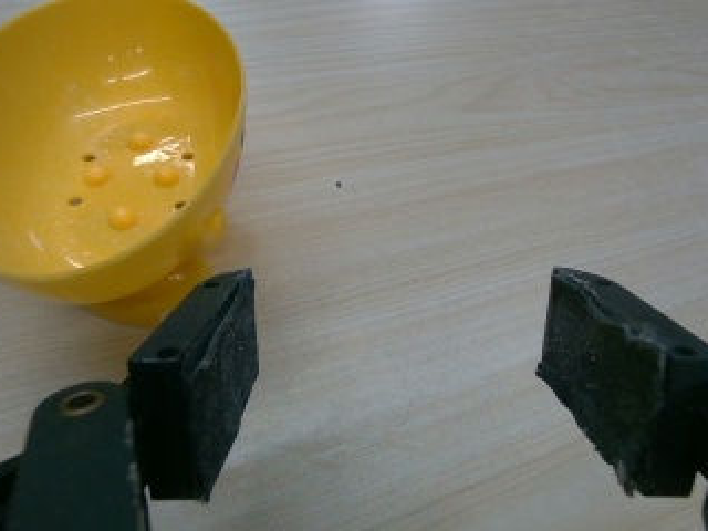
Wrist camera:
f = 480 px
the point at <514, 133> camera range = 240 mm
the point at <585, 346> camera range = 84 mm
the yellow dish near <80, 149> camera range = 157 mm
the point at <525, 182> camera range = 217 mm
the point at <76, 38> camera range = 158 mm
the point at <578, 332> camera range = 86 mm
